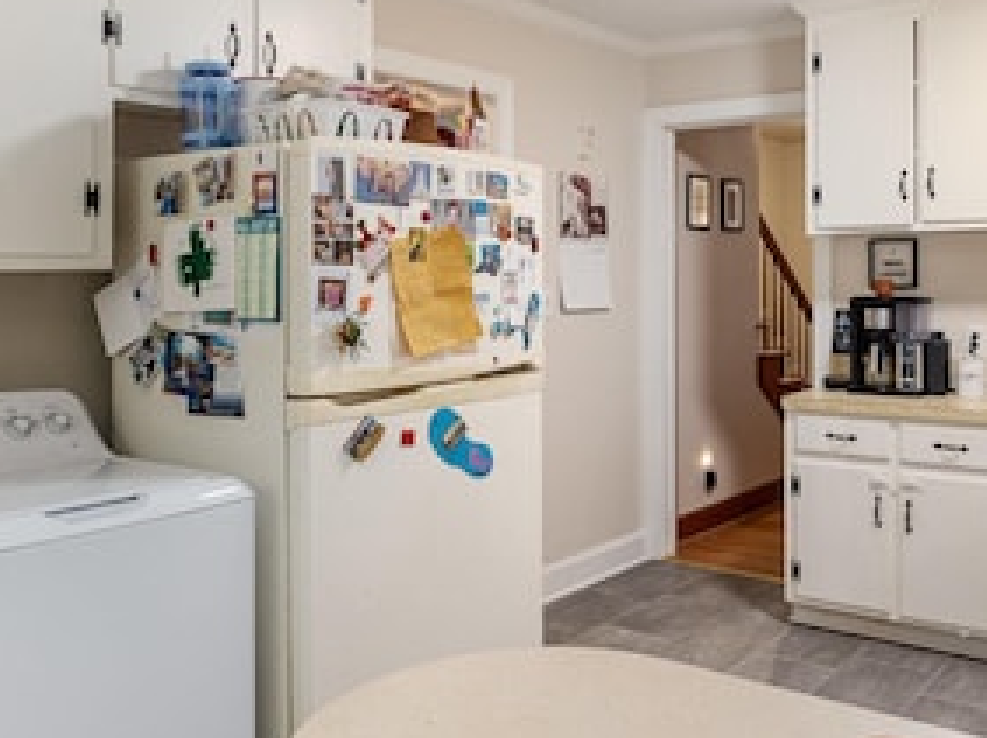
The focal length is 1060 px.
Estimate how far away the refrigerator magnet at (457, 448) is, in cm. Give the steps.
Edges: (431, 415), (487, 478)
True span ~ 20.9 cm
Span in the image = sqrt((487 - 431)**2 + (478 - 415)**2) = 84 px
Distance from the camera = focal length * true span / span in the image = 1060 * 20.9 / 84 = 263.7 cm
